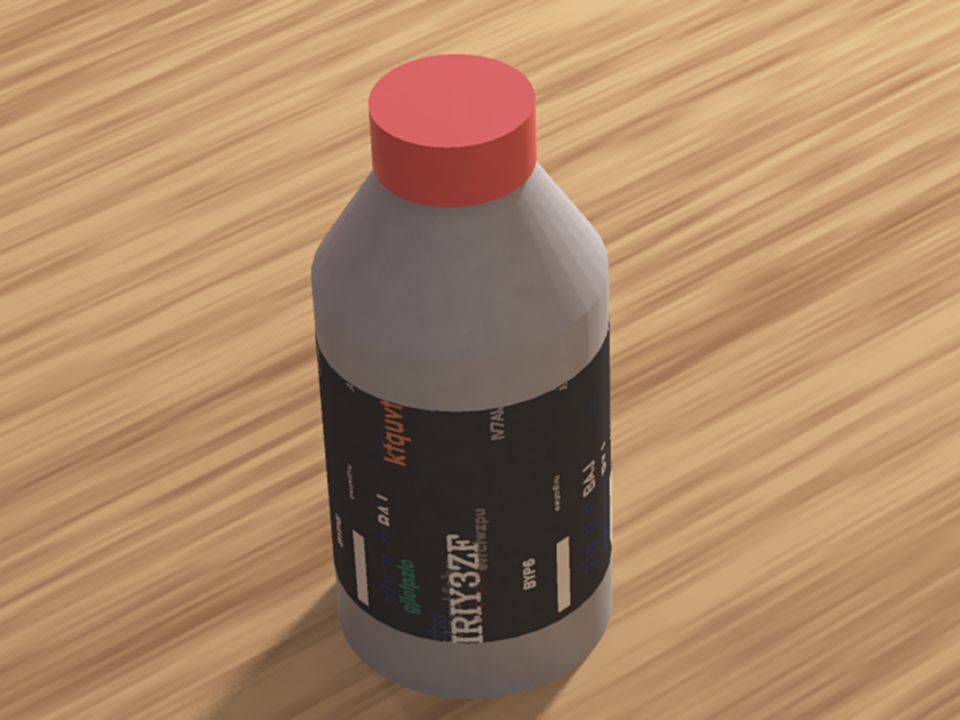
Question: Give the depth of the bottle located at (465,393) relative to the camera.
Answer: Roughly 58.6 cm.

Question: What depth would a depth sensor at the camera report for point (352,595)?
Answer: Roughly 63.4 cm.

Question: Find the depth of point (619,167).
Answer: Roughly 77.4 cm.

Question: How far is it from point (559,445) over to the bottle located at (465,393)?
Answer: Roughly 2.5 cm.

Question: What is the direct line distance between point (12,389) and point (352,595)?
Answer: Roughly 11.9 cm.

Question: For this image, determine the depth of point (559,445).
Answer: Roughly 60.2 cm.

Question: What depth does the camera see point (12,389) at?
Answer: Roughly 71.5 cm.

